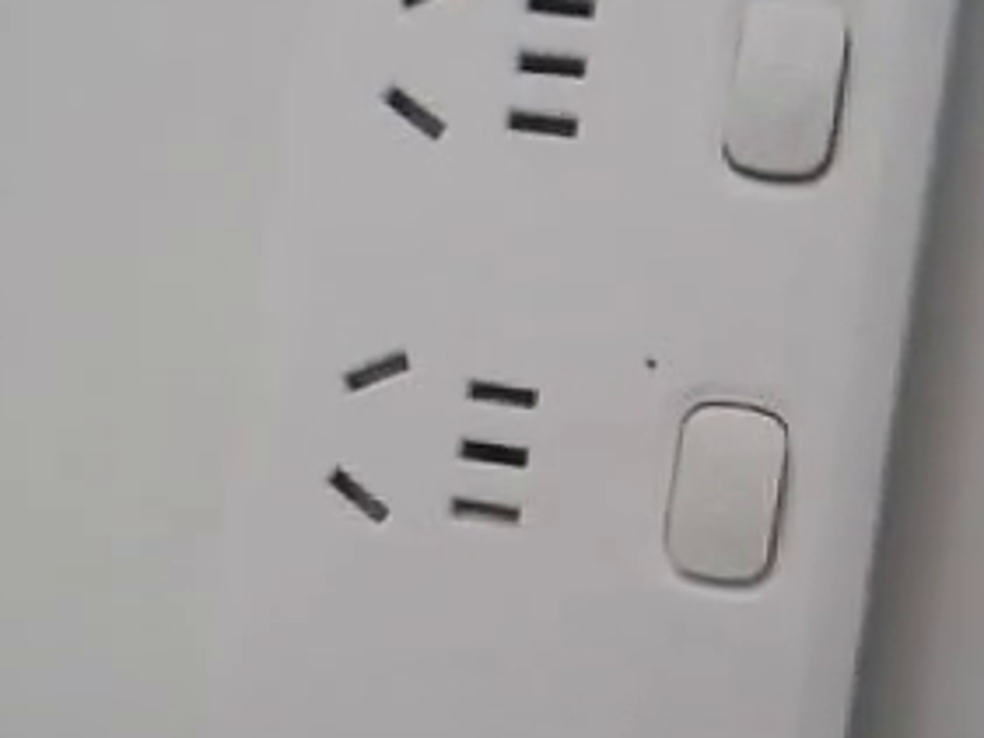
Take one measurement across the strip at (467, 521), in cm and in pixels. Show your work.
True span ~ 6.9 cm
Edges: (228, 491), (870, 574)
Span in the image = sqrt((870 - 228)**2 + (574 - 491)**2) = 647 px
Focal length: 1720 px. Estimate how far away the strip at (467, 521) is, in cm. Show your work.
Distance = focal length * true span / span in the image = 1720 * 6.9 / 647 = 18.3 cm
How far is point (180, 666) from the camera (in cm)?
22.2
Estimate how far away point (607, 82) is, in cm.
18.0
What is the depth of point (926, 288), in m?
0.204
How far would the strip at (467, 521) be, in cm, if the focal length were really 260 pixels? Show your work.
Distance = focal length * true span / span in the image = 260 * 6.9 / 647 = 2.8 cm
